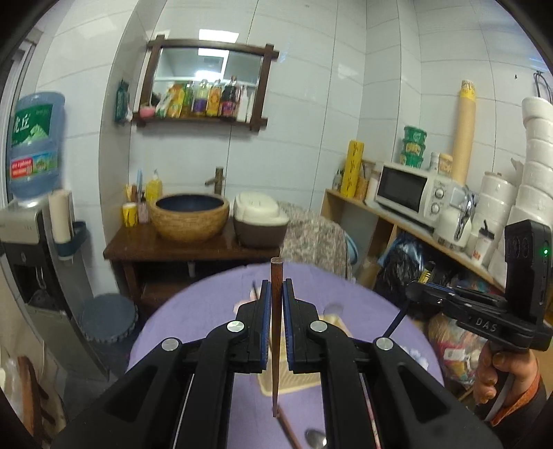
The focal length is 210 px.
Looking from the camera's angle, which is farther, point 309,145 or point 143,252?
point 309,145

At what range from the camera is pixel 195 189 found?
114.0 cm

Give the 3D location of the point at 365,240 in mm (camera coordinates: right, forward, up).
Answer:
(587, 1328, -57)

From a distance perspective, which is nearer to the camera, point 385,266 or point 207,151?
point 385,266

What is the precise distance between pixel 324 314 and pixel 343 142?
3.980 ft

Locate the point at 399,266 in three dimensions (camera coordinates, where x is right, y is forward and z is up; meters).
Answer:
(0.536, 0.817, -0.152)

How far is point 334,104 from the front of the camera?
1208 millimetres

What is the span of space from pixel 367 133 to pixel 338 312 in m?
1.220

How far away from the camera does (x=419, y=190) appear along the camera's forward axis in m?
0.841

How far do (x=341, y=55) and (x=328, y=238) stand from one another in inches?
50.84

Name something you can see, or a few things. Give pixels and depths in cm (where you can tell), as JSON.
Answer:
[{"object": "microwave shelf", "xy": [390, 217], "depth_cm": 94.0}, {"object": "brown wooden chopstick", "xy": [275, 332]}, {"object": "rice cooker", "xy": [259, 221], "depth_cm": 82.1}, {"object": "water dispenser", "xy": [35, 145]}, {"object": "woven basin", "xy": [190, 218], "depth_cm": 77.3}]

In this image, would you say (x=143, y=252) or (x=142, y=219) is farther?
(x=142, y=219)

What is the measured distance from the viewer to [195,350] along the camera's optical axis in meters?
0.069

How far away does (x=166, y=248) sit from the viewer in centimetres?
78.1

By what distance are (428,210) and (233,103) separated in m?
1.079

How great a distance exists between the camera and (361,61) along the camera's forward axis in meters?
1.117

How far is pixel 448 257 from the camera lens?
69.7 cm

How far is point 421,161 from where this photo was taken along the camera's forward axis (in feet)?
3.035
